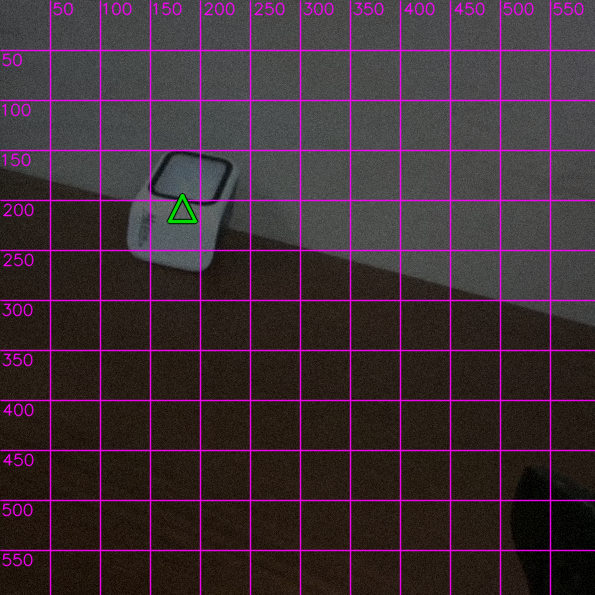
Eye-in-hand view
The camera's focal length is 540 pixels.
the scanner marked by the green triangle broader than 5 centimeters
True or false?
true
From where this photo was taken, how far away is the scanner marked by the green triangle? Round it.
53 centimeters
